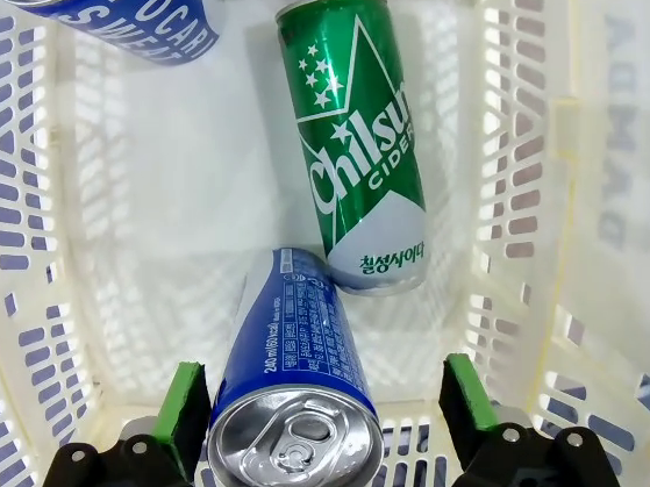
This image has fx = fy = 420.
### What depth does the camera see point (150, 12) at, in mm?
111

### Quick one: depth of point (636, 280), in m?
0.102

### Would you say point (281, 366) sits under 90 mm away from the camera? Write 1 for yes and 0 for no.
0

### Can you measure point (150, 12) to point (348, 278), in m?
0.133

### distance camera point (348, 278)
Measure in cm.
18.7

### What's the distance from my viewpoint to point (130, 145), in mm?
207

